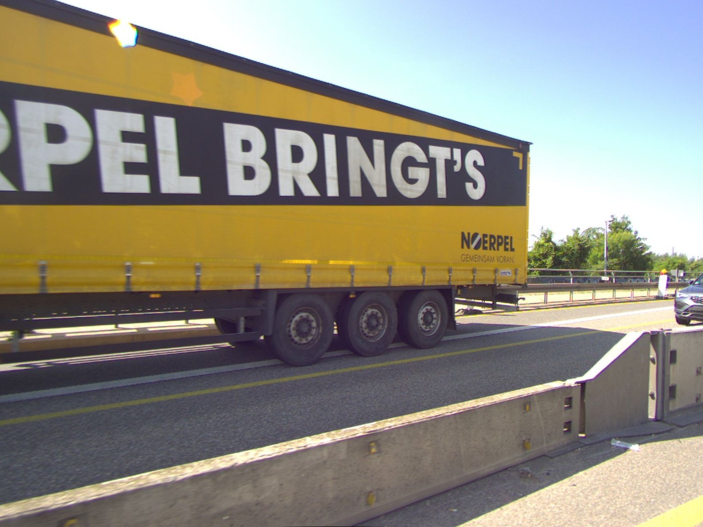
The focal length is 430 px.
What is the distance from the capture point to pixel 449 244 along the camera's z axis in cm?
802

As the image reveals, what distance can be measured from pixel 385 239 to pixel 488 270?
2.85m

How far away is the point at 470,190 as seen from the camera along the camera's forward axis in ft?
27.6

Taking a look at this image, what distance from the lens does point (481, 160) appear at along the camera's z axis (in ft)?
28.5

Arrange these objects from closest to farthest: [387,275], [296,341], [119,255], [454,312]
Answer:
[119,255], [387,275], [296,341], [454,312]

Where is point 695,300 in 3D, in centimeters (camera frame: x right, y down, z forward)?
(949, 97, 1233)

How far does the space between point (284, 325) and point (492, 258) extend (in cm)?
434

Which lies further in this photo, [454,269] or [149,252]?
[454,269]

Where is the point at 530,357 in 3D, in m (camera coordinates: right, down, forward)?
(2.90, 1.47, 7.12)

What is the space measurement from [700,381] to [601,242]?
3089 cm

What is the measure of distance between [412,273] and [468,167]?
95.9 inches

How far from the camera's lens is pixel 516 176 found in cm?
930

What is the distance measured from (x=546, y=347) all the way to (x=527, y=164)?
13.1 ft

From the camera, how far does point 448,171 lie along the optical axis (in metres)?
8.01

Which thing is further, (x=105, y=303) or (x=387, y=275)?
(x=387, y=275)

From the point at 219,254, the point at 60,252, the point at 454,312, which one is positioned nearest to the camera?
the point at 60,252

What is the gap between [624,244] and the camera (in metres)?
33.2

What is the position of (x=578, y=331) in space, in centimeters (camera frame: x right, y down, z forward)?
(513, 148, 1000)

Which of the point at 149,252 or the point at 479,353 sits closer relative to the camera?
the point at 149,252

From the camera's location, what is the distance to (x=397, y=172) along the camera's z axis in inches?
285

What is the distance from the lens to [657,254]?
43.4 m

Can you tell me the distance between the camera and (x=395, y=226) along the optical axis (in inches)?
283

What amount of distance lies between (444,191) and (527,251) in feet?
9.53
